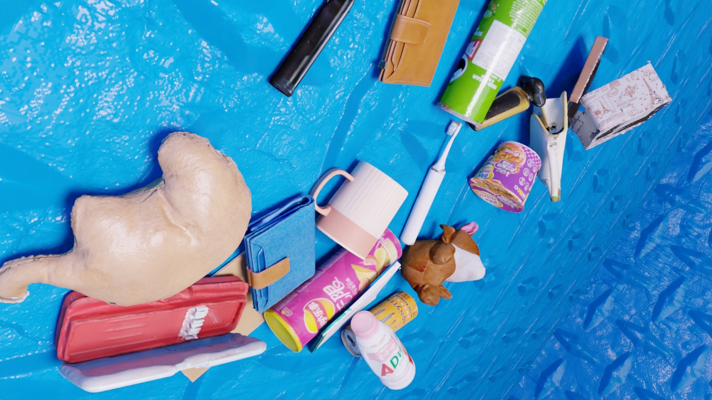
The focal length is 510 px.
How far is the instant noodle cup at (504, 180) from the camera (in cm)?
93.3
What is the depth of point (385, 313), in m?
0.90
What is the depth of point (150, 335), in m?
0.48
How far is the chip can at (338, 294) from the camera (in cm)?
72.3
